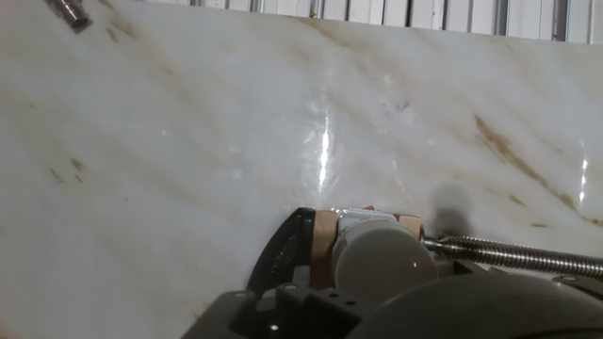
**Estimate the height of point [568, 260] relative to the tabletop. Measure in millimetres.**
16mm

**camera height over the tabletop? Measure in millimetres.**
310mm

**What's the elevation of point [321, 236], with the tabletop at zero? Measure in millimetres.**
27mm

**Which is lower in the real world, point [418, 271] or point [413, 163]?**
Point [413, 163]

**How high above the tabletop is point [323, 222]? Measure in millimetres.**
27mm

